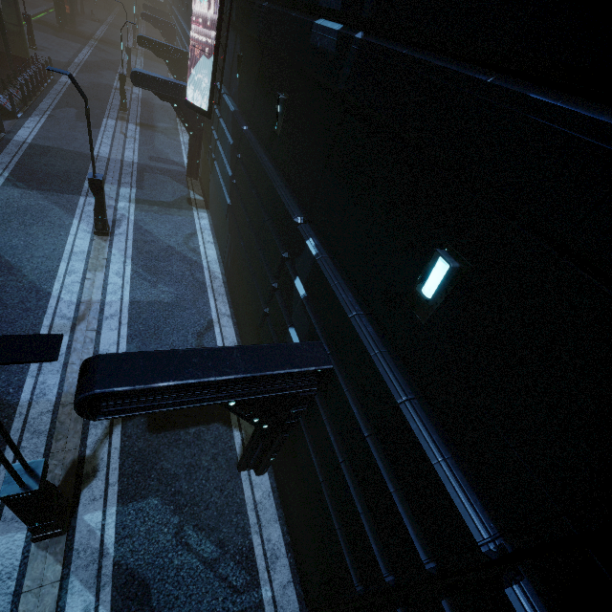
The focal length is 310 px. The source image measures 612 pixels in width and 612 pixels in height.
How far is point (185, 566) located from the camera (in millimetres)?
6469

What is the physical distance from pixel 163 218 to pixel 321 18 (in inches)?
473

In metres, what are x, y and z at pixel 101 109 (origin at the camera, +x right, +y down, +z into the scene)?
(-15.30, -14.73, 22.94)

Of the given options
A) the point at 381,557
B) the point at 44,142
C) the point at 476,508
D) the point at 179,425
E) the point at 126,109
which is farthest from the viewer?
the point at 126,109

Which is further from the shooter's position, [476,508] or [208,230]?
[208,230]

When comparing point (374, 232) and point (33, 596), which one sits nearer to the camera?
point (374, 232)

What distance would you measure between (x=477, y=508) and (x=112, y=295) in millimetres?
11898

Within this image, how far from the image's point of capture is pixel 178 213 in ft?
52.9

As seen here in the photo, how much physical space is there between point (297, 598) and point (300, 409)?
4452mm

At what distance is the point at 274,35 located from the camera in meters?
7.70

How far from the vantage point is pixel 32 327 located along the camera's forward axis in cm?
912

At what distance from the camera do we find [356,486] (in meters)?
4.80

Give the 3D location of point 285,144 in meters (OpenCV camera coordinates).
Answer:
(-0.51, -4.02, 7.64)

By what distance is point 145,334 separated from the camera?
1023 cm

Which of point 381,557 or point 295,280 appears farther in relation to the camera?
point 295,280

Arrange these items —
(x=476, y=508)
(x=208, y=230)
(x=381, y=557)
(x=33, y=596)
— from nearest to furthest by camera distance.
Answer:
(x=476, y=508), (x=381, y=557), (x=33, y=596), (x=208, y=230)

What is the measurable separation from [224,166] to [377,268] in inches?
427

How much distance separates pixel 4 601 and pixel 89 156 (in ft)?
64.0

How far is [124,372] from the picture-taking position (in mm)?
3949

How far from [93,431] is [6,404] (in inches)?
84.1

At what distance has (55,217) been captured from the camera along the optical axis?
42.2 ft

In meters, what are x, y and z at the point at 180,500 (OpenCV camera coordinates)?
(-2.98, 4.62, 7.26)

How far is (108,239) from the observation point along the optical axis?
12.9 m
